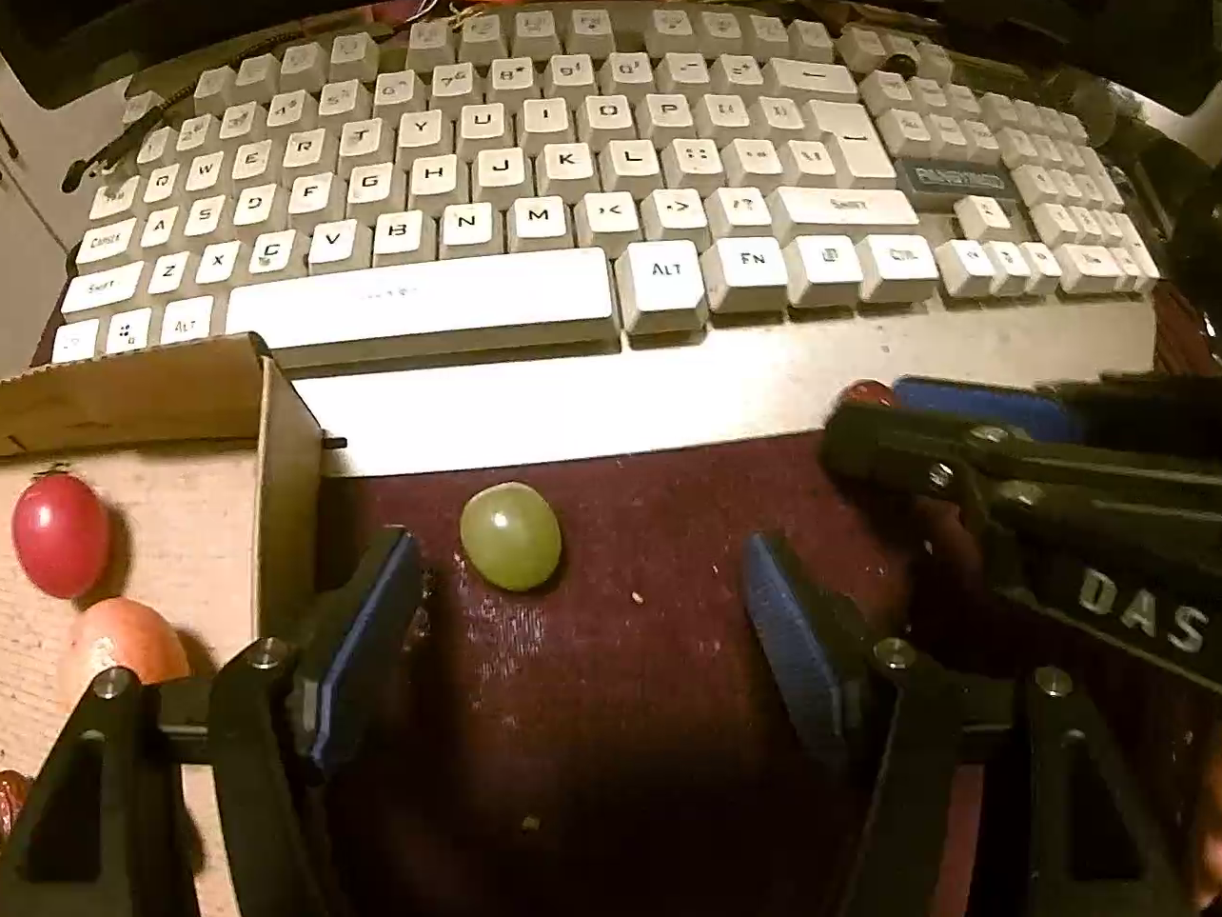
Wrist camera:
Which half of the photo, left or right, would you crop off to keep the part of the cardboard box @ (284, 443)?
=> right
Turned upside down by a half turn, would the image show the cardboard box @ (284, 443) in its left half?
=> no
